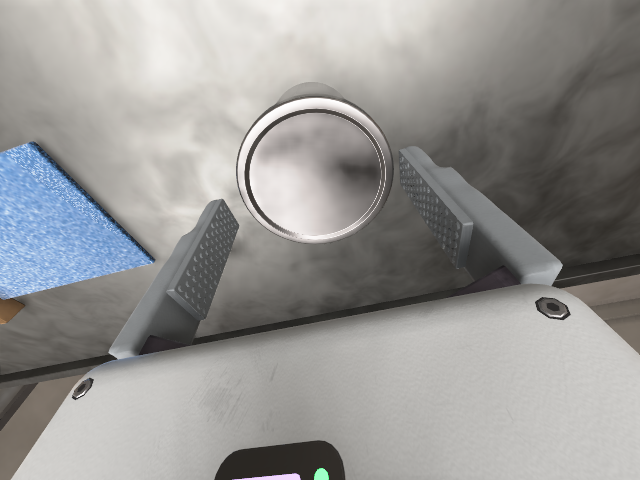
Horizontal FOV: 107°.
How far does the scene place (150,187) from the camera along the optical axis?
9.87 inches

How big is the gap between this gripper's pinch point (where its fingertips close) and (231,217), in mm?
53

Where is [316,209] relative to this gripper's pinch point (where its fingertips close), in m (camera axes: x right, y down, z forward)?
(0.003, 0.010, 0.007)

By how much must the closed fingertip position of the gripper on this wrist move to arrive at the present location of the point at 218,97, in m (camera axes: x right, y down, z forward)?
(-0.081, -0.092, 0.058)

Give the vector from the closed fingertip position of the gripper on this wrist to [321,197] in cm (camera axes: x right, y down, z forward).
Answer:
(0.6, 0.3, 0.1)

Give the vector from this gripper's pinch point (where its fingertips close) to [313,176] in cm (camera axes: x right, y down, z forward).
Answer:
(0.1, -0.7, -0.8)

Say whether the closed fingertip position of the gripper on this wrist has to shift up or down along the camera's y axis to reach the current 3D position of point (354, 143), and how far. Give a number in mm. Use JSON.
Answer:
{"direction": "up", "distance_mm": 21}

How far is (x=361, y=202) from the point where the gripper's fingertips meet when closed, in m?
0.03

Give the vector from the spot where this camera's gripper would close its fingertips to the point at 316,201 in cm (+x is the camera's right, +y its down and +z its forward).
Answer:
(0.3, 0.6, 0.3)

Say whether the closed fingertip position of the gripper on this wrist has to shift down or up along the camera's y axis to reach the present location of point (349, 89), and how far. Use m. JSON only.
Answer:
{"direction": "up", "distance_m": 0.099}

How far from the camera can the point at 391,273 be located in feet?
1.17

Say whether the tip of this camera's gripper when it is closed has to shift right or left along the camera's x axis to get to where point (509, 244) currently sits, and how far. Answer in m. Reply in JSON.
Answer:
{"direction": "right", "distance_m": 0.057}

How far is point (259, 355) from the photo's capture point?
0.05 metres

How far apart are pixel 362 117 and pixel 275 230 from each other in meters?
0.08

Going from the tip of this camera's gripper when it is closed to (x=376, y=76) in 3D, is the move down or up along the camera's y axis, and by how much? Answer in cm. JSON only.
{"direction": "up", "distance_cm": 10.6}

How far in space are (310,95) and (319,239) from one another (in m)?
0.09

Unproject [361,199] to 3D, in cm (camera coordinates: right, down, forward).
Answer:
(2.6, -2.5, 14.6)

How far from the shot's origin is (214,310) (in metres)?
0.40

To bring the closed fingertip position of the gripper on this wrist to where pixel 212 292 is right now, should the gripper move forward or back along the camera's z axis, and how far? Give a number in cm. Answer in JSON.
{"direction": "back", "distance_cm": 3.0}

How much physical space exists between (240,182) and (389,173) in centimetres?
8.5
